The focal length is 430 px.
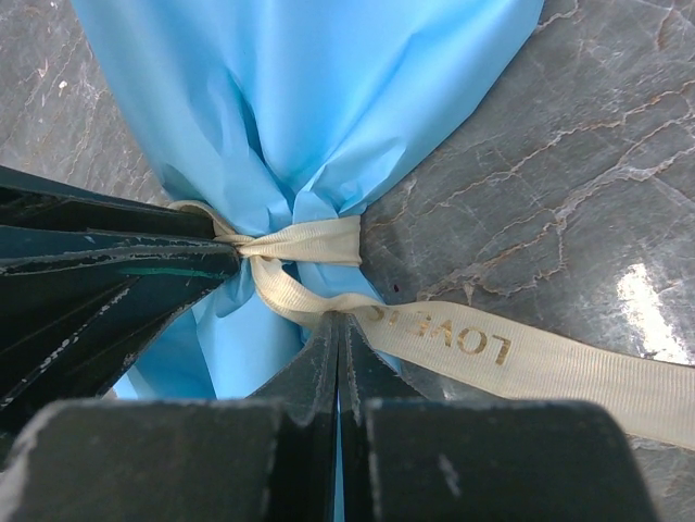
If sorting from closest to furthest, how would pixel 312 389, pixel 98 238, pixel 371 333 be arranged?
pixel 312 389 < pixel 98 238 < pixel 371 333

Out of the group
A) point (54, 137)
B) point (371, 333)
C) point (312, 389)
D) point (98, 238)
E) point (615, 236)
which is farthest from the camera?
point (54, 137)

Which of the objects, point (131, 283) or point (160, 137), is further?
point (160, 137)

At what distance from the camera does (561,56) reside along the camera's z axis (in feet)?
0.46

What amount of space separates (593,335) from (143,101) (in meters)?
0.17

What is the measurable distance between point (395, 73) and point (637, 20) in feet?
0.25

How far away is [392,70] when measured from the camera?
13.8 centimetres

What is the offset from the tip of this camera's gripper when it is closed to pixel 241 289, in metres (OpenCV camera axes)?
(-0.035, -0.011, 0.000)

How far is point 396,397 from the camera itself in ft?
0.26

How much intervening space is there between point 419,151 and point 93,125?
21.1 centimetres

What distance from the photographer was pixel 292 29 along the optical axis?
13.5cm

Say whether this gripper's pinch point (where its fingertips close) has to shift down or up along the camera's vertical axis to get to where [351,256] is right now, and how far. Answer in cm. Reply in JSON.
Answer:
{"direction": "up", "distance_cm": 2.3}

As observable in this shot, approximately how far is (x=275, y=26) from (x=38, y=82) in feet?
0.77

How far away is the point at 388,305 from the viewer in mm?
172

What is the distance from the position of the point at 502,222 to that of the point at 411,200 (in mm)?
35

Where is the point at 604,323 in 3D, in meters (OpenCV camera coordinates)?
(0.085, 0.020, 0.138)

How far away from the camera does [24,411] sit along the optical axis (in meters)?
0.11

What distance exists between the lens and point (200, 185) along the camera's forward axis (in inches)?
5.74

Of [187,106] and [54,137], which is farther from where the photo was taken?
[54,137]

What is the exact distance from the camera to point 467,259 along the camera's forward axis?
0.16 m

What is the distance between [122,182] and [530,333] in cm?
22.9

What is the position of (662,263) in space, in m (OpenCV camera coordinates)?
(0.098, 0.001, 0.130)

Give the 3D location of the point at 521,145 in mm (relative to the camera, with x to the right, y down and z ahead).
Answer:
(61, -40, 146)

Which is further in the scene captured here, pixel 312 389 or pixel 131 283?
pixel 131 283

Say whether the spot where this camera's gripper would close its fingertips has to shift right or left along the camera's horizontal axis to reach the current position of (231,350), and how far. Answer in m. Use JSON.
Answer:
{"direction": "left", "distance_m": 0.036}

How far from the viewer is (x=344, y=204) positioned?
0.15m

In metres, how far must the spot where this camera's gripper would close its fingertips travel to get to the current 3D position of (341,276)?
0.02
